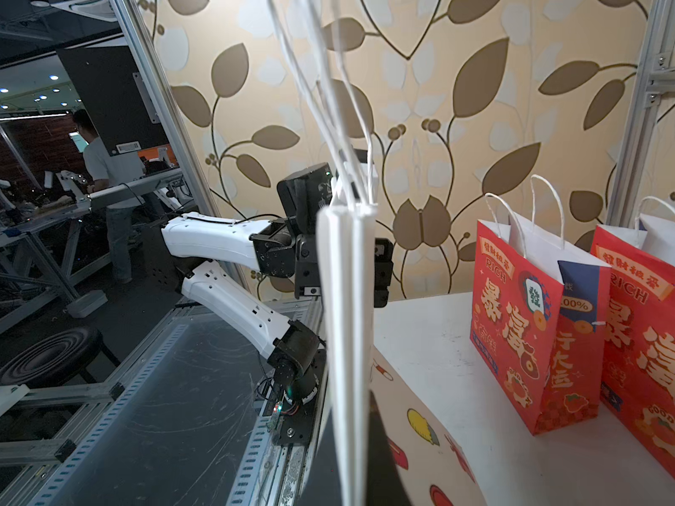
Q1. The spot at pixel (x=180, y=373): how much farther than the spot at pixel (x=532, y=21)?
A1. About 212 millimeters

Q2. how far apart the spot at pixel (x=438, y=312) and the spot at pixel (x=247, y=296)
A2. About 460 millimeters

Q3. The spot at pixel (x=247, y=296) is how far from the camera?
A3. About 540 millimeters

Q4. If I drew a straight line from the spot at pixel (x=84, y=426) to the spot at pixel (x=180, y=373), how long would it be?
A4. About 197 millimeters

